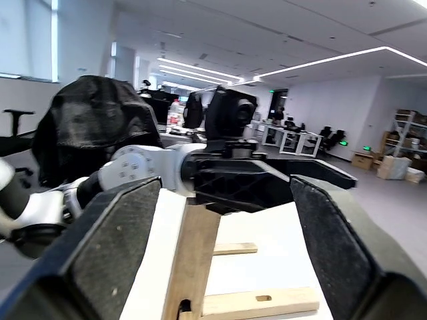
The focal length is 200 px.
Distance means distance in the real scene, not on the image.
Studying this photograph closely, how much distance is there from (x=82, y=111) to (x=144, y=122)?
0.873 feet

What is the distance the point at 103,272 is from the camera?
0.059m

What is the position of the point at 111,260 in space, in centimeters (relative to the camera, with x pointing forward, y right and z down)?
(6.2, -3.3, 2.8)

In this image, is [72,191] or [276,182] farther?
[72,191]

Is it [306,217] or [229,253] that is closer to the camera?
[306,217]

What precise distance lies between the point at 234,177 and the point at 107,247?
0.078m

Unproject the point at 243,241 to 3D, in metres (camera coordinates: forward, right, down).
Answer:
(0.498, 0.058, 0.176)

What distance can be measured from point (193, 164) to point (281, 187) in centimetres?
8.7

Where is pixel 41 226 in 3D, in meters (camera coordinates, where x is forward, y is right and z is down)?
(0.237, -0.209, 0.066)

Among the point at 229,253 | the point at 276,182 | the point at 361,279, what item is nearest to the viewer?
the point at 361,279

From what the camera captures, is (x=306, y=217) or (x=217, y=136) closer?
(x=306, y=217)

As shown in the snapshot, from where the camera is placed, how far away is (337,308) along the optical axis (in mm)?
65

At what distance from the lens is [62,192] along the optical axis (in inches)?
10.53

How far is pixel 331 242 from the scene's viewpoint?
65mm

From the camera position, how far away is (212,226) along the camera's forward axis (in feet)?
0.691

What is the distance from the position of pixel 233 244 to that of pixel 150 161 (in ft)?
1.119

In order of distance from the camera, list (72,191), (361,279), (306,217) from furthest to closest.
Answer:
(72,191) → (306,217) → (361,279)

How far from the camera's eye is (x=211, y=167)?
0.479ft

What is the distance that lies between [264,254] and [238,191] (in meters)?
0.392

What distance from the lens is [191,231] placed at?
0.691 ft

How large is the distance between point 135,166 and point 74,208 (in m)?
0.118

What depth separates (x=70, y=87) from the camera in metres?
0.946

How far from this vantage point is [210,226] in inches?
8.29
